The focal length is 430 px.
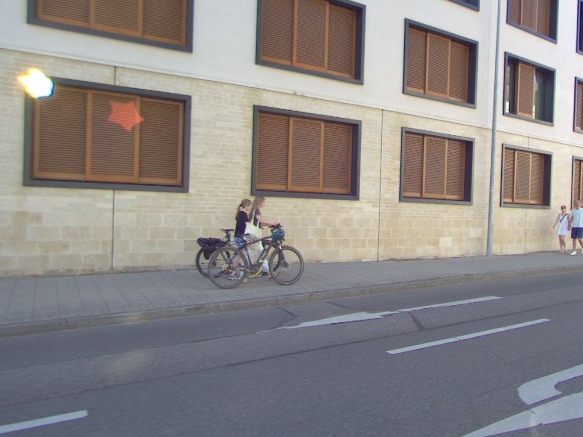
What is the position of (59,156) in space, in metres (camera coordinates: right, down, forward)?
(-4.61, -1.21, 9.25)

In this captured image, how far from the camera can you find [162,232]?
9790 millimetres

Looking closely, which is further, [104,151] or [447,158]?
[447,158]

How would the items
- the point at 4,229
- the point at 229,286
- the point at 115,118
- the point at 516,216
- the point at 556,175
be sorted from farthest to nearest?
the point at 556,175 → the point at 516,216 → the point at 115,118 → the point at 4,229 → the point at 229,286

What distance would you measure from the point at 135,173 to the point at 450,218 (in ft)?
29.8

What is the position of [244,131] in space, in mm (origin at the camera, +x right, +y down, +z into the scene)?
(-1090, -1952, 10302)

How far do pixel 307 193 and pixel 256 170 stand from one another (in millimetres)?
1384

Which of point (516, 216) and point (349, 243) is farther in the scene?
point (516, 216)

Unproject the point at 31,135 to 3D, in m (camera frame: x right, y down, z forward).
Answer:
(-5.05, -1.58, 9.09)

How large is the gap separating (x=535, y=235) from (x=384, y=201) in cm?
727

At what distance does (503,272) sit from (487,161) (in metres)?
4.75

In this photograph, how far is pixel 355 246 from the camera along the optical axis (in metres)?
11.6

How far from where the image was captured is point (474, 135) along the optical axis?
13440 millimetres

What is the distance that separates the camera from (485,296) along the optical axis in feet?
25.2

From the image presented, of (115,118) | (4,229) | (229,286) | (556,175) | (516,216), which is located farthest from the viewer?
(556,175)

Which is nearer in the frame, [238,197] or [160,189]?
[238,197]

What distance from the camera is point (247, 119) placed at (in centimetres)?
1031

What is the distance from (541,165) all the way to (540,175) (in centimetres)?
34

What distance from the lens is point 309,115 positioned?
36.0 ft

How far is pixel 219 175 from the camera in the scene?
10150mm

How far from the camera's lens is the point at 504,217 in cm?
1434

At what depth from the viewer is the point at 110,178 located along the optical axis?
952 centimetres

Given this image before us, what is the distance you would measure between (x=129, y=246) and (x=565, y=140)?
15732 millimetres
